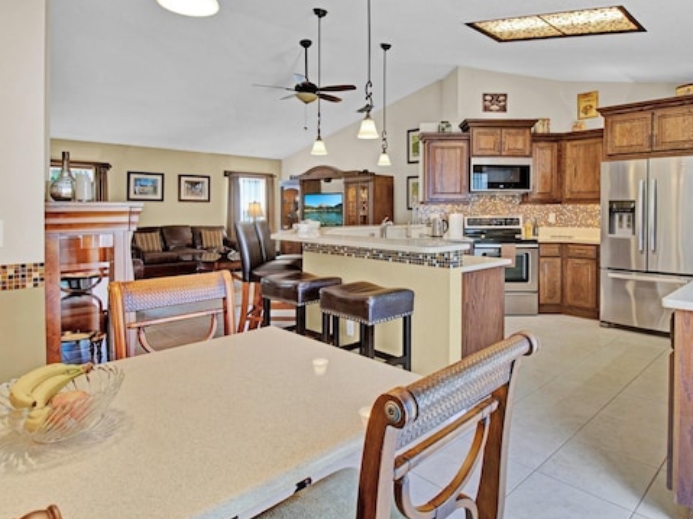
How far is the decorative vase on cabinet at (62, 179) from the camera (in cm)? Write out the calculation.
Endpoints: (64, 151), (64, 201)
True size ≈ 28.1 cm
Size in pixels = 201 - 151 = 50 px
Focal length ≈ 470 px
Distance = focal length × true size / size in pixels = 470 × 28.1 / 50 = 264.1 cm
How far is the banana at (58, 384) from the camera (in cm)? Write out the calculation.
Endpoints: (32, 407), (82, 365)
True size ≈ 13.2 cm
Size in pixels = √((82 - 32)² + (407 - 365)²) = 65 px
Distance = focal length × true size / size in pixels = 470 × 13.2 / 65 = 95.4 cm
